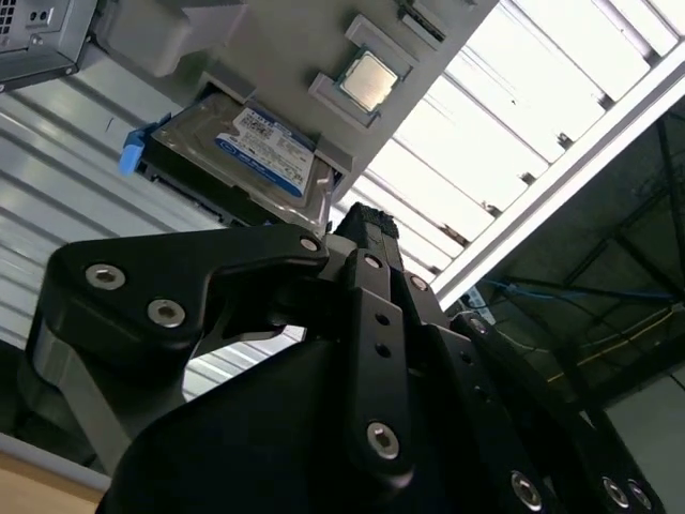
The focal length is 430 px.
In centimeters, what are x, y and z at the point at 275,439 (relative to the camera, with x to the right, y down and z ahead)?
(-1.0, 2.8, 6.4)

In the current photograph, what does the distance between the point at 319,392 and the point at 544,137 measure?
13.59 inches

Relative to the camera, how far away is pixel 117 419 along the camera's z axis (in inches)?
2.51

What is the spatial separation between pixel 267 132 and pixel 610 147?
0.281 m

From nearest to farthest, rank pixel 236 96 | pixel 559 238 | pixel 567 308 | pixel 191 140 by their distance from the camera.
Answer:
1. pixel 191 140
2. pixel 236 96
3. pixel 559 238
4. pixel 567 308

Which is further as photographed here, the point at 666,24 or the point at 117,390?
the point at 666,24

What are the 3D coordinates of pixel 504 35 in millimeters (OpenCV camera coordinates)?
(122, -163, 312)

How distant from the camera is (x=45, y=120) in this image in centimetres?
35.8

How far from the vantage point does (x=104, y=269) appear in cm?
7.4

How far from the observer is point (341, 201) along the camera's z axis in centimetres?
38.7

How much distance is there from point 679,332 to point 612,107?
1.557m

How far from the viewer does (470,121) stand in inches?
13.60

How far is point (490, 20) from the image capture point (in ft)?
1.007

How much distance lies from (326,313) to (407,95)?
26.3 centimetres

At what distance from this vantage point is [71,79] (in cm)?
33.9

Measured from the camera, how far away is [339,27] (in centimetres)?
30.4

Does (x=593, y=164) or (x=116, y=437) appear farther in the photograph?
(x=593, y=164)

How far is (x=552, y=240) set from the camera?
1319 mm

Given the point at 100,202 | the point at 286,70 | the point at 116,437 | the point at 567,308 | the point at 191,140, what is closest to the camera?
the point at 116,437

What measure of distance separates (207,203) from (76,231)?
27.2cm

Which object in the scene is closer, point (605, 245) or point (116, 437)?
point (116, 437)

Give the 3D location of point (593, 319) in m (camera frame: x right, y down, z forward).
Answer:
(0.875, 0.223, 1.456)

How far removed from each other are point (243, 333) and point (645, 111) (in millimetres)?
376
